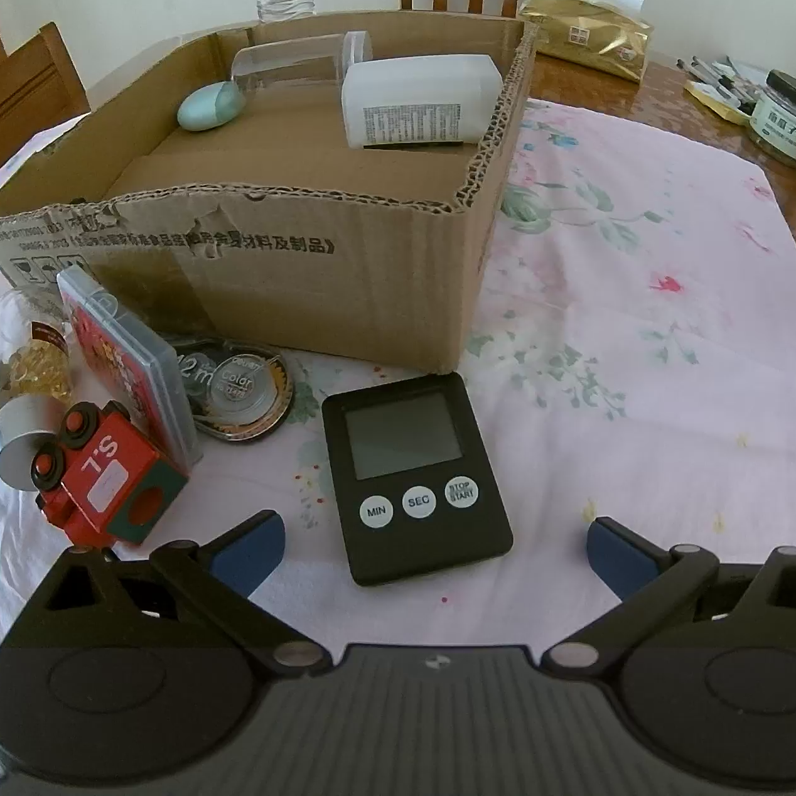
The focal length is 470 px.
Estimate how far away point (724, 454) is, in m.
0.165
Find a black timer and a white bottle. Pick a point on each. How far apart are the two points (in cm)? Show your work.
Black timer: pixel (415, 475), depth ≈ 15.2 cm
White bottle: pixel (415, 99), depth ≈ 19.8 cm
Offset in the image plane ≈ 17.9 cm
Depth offset = 19.8 - 15.2 = 4.6 cm
Straight-line distance = √(offset in the image plane² + depth offset²) = √(17.9² + 4.6²) = 18.5 cm
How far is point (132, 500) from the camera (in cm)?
12.9
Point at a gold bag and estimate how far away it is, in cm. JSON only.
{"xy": [591, 36], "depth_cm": 31.8}
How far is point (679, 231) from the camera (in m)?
0.227
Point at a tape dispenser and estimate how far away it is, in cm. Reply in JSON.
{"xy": [240, 381], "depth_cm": 16.3}
